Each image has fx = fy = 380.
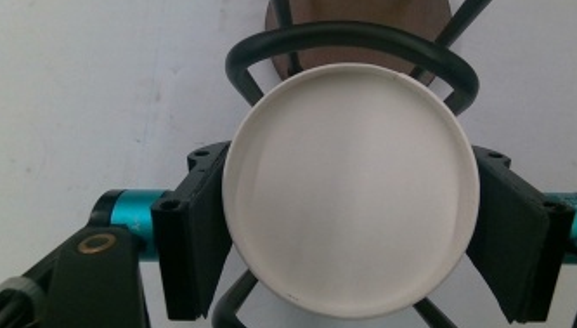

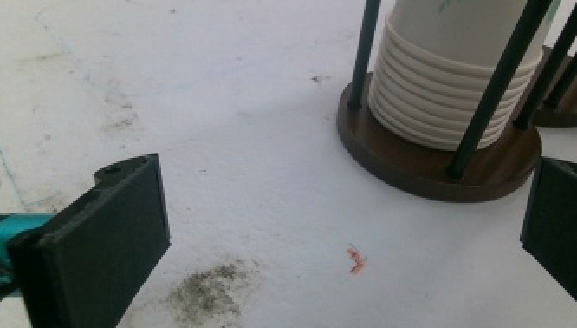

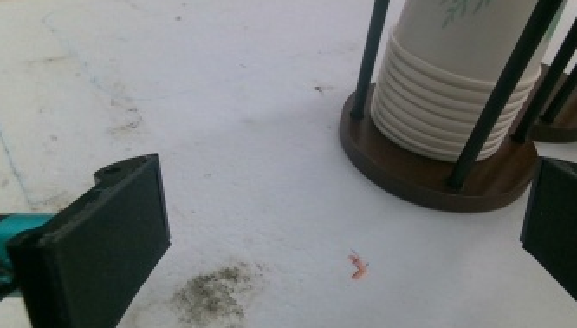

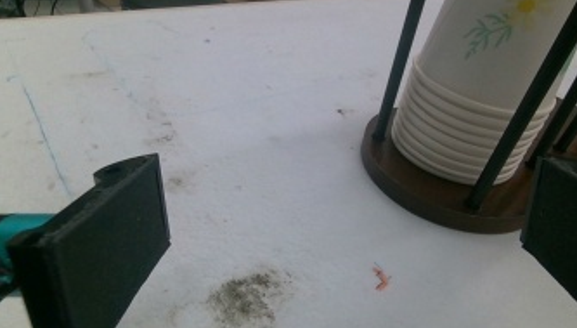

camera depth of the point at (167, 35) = 34.1 centimeters.
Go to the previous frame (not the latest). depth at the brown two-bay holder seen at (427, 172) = 17.4 centimeters.
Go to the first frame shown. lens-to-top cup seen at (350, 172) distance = 8.0 centimeters.
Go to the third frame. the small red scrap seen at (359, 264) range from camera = 14.7 centimeters.
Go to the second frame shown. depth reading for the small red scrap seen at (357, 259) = 14.4 centimeters.
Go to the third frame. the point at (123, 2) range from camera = 34.0 centimeters.
